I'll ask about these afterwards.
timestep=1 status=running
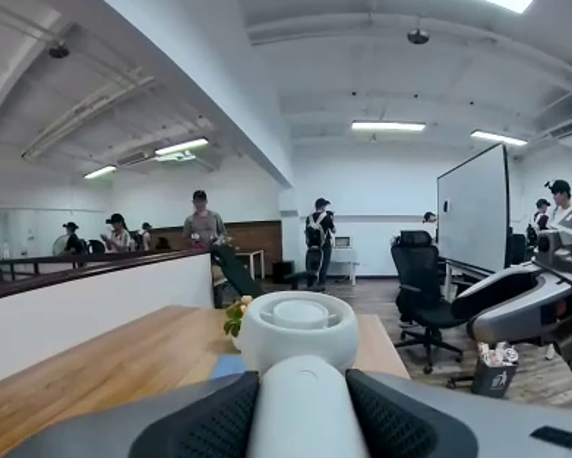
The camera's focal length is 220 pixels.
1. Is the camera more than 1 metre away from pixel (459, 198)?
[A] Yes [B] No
A
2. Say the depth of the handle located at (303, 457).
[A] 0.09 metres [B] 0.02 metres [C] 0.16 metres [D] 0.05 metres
D
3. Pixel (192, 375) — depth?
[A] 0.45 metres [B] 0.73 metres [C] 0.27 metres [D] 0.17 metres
A
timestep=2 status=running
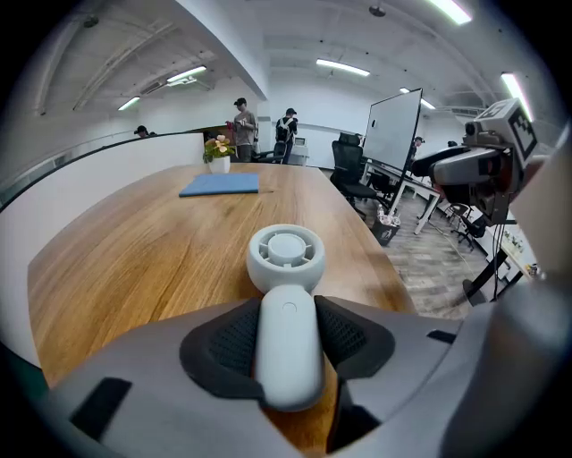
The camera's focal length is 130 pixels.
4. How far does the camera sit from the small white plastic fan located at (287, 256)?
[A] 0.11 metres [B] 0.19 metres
A
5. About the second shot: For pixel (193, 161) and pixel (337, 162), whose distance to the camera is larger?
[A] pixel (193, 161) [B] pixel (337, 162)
B
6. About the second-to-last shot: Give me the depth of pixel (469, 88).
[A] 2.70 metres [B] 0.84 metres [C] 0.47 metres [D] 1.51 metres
A
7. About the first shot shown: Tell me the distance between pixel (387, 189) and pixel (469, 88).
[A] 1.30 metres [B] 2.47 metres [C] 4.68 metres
B
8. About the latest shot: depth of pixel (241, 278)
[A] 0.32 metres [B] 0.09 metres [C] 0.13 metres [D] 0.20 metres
C
